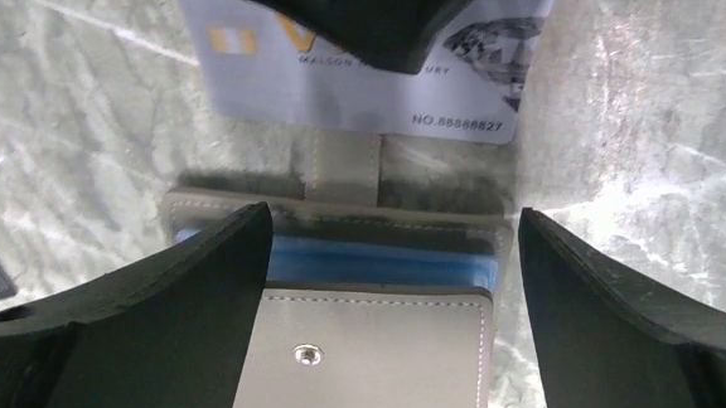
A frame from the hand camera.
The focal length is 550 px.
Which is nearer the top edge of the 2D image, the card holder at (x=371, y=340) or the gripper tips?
The gripper tips.
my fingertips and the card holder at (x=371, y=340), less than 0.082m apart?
Yes.
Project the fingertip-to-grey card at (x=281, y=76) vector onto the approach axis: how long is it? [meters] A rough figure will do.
0.03
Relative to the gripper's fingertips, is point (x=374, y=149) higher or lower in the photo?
Higher.
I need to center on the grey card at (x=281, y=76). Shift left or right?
left
